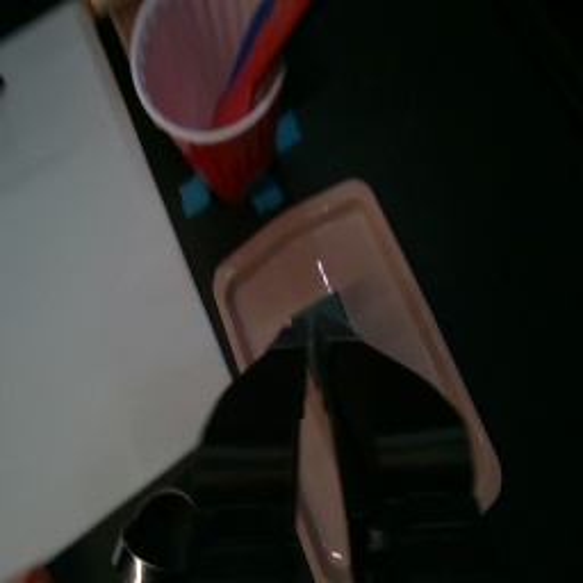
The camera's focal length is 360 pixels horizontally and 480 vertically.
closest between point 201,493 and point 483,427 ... point 201,493
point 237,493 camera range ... 0.07 m
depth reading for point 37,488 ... 0.28 m
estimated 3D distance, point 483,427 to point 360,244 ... 0.15 m
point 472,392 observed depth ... 0.28 m
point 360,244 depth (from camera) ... 0.31 m
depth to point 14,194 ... 0.34 m
